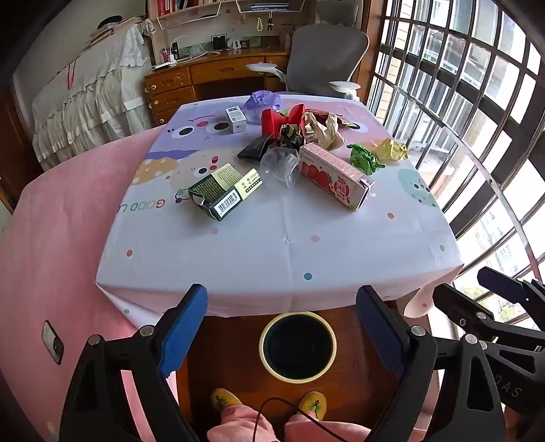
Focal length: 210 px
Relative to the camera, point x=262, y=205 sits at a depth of 0.344 metres.
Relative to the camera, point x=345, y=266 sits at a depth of 0.288 metres.
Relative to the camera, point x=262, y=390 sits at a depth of 0.713 metres.
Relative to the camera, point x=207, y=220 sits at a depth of 0.326 metres.
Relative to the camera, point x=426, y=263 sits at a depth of 0.291 metres.
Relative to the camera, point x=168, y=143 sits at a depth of 0.467 metres.
